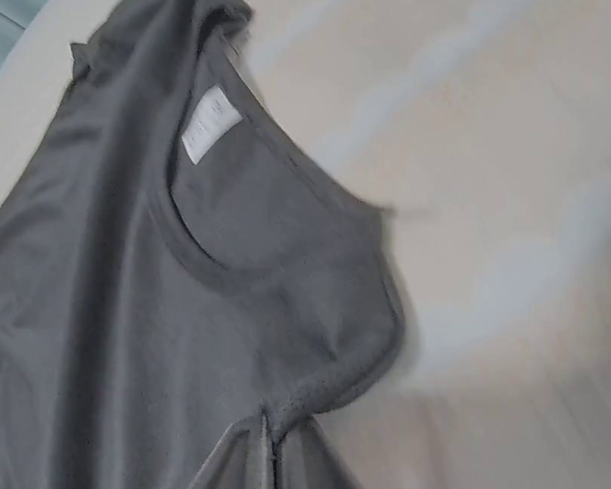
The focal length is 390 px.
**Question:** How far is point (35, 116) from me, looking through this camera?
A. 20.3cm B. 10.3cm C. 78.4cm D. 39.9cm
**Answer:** D

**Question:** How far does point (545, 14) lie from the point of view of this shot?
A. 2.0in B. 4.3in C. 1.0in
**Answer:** B

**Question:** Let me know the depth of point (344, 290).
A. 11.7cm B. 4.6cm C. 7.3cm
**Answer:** A

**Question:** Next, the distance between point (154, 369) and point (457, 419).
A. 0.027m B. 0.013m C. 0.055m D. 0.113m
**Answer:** D

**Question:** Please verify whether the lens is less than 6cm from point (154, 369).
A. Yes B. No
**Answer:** B

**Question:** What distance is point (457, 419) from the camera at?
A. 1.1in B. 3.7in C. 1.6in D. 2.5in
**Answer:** B

